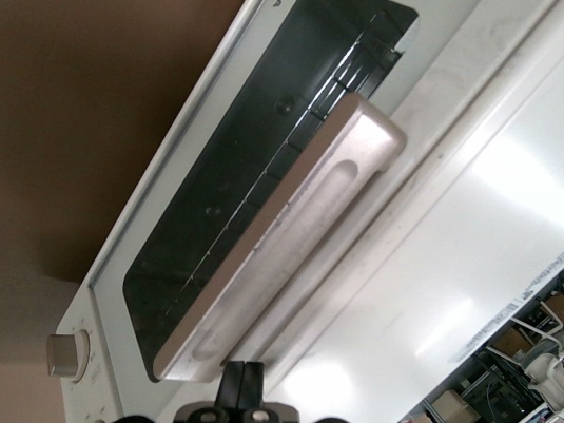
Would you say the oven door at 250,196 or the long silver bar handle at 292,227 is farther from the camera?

oven door

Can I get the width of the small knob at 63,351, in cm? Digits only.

3

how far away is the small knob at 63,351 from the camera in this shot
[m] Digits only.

0.28

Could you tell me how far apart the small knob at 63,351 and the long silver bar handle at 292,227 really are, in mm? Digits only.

226

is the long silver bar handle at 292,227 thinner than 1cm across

No

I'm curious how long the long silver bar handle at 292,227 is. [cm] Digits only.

13

